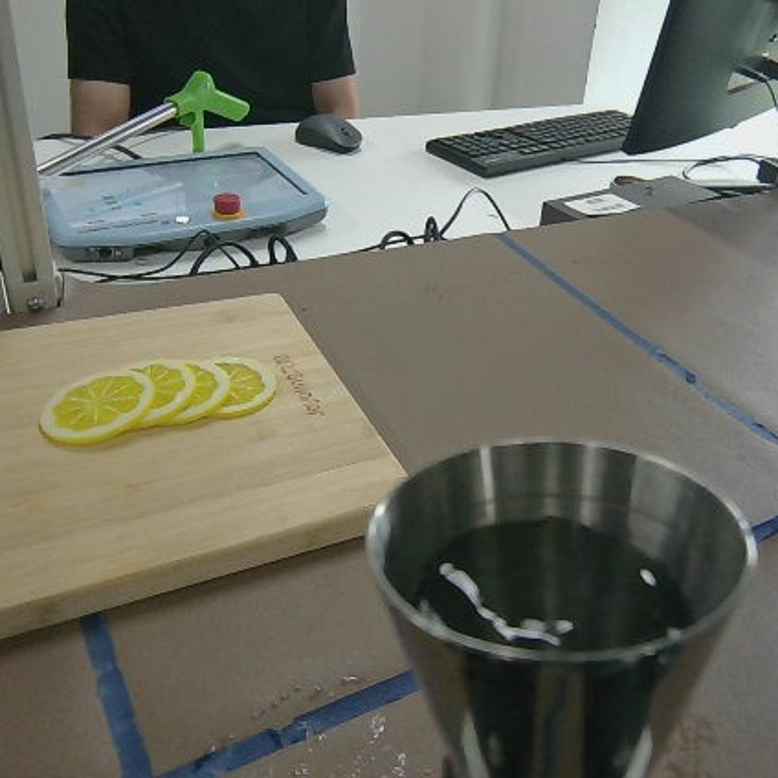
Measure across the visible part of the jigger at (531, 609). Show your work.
Physical size: about 4.6 cm
Edges: (389, 609), (731, 609)
Apparent size = 731 - 389 = 342 px
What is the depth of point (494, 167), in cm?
123.0
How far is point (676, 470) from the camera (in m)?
0.15
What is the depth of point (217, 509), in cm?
41.1
